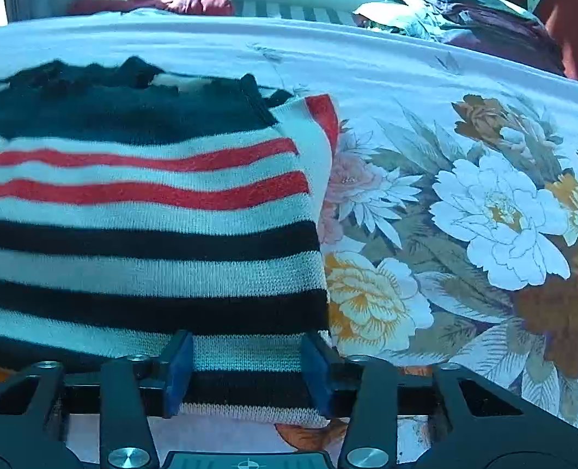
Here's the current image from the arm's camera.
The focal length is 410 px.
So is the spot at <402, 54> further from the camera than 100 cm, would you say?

No

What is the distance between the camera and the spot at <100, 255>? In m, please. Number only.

0.185

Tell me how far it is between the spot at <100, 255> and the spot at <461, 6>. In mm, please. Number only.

1102

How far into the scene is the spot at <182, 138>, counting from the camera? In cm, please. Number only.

25.8

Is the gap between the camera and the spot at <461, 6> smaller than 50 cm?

No

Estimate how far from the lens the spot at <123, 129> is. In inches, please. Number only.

10.4

